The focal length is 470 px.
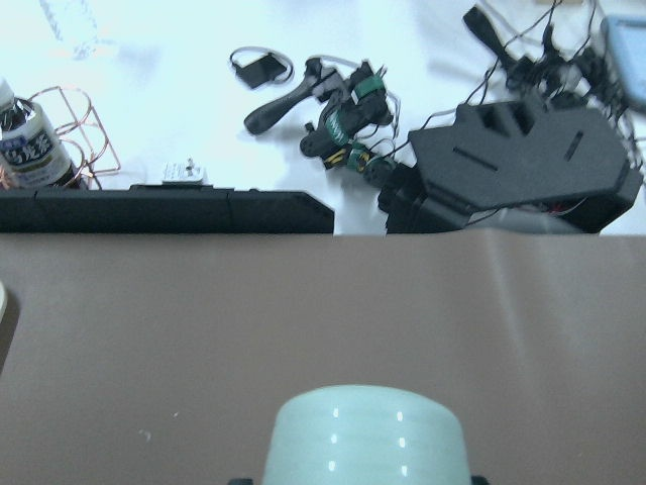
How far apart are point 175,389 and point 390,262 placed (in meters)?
0.279

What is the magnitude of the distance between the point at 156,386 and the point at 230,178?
14.88 inches

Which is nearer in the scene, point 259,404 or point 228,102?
point 259,404

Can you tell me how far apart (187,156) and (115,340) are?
1.232ft

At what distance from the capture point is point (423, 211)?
59.3 centimetres

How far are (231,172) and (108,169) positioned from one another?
0.623 ft

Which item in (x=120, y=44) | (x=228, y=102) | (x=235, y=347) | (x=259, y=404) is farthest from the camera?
(x=120, y=44)

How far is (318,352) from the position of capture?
1.597 ft

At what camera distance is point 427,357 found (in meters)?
0.498

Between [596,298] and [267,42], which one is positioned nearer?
[596,298]

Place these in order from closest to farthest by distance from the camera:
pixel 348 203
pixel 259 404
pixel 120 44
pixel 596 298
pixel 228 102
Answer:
pixel 259 404, pixel 596 298, pixel 348 203, pixel 228 102, pixel 120 44

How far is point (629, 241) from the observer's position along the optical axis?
641 mm

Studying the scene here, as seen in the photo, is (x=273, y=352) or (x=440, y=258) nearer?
(x=273, y=352)

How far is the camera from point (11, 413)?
16.37 inches

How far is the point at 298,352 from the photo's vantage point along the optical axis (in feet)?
1.589

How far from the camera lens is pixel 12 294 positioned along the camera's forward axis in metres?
0.493

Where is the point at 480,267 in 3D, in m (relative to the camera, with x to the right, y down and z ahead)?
(0.194, 0.027, 0.578)

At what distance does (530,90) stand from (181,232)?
0.683 metres

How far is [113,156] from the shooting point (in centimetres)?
76.1

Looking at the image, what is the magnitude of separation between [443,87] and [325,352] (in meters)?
0.643

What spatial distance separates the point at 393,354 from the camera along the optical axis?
49.6cm

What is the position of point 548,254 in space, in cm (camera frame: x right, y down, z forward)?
(29.3, 1.2, 61.2)

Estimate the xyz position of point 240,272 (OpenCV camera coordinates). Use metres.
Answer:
(-0.095, 0.031, 0.541)
